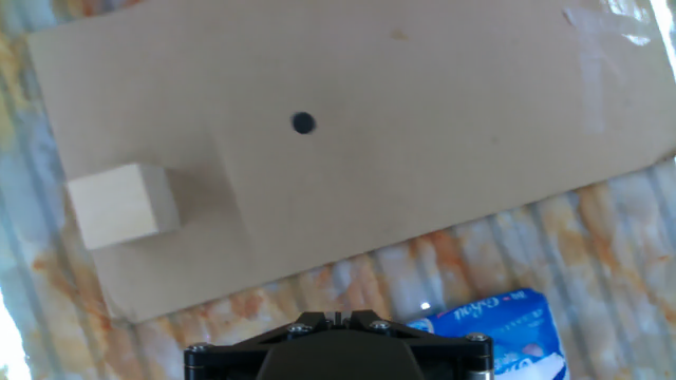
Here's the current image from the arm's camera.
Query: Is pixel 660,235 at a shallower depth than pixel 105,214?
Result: nope
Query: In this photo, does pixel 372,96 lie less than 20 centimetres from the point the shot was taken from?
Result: nope
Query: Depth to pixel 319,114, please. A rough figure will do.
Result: approximately 45 centimetres
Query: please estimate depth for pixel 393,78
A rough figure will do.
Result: approximately 45 centimetres
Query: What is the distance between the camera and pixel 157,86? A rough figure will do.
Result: approximately 45 centimetres
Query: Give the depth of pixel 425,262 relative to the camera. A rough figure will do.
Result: approximately 46 centimetres
